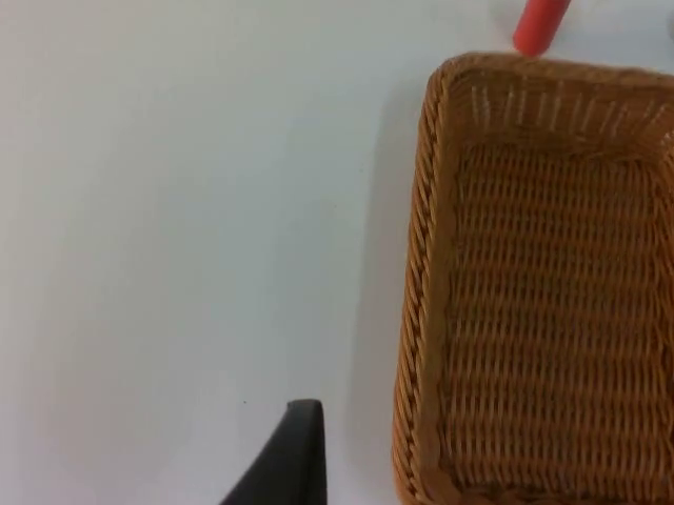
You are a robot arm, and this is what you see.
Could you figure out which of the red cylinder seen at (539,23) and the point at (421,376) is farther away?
the red cylinder seen at (539,23)
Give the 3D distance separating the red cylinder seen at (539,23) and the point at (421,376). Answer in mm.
~304 millimetres
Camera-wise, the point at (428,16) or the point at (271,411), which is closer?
the point at (271,411)
